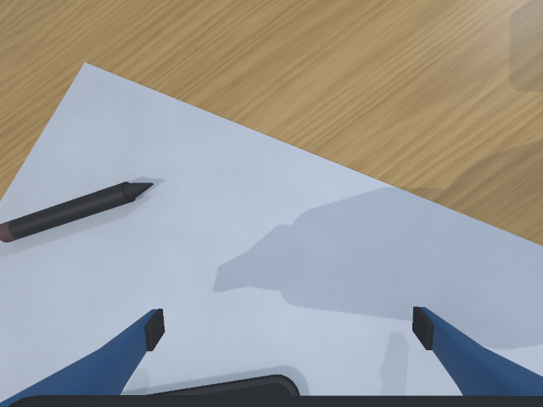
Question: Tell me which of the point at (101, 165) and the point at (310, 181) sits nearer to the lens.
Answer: The point at (310, 181)

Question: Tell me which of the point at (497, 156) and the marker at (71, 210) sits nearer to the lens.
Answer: The point at (497, 156)

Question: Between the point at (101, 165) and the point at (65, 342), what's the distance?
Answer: About 0.107 m

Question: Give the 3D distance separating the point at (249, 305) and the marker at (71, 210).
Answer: About 0.119 m

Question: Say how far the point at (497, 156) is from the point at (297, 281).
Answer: About 0.116 m

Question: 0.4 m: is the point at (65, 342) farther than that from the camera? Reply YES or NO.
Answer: NO

